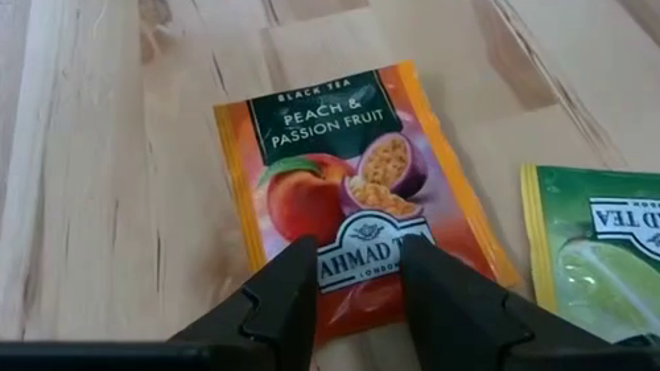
How far off is the table seen at (89, 141) from the orange peach tea sachet seen at (346, 196)?
a: 11 centimetres
b: 19 centimetres
c: 32 centimetres
d: 6 centimetres
d
What's the camera's distance to the orange peach tea sachet seen at (346, 196)?
a: 5 centimetres
b: 9 centimetres
b
Let me know the depth of the table seen at (89, 141).
a: 10 centimetres
b: 7 centimetres
a
Does pixel (448, 251) lie farther from the camera than pixel (83, 108)?
a: Yes
b: No
b
Tell me how far into the scene pixel (120, 57) sits, measured from the camera.
a: 12 centimetres
b: 22 centimetres
c: 6 centimetres
d: 41 centimetres
a
How far back from the lens is pixel (1, 260)?
a: 19 centimetres
b: 9 centimetres
b
the depth at pixel (73, 291)?
a: 4 centimetres
b: 2 centimetres
c: 17 centimetres
d: 9 centimetres
d
Has pixel (425, 184) got more than 5 centimetres of space between it and the camera?
a: No
b: Yes
b
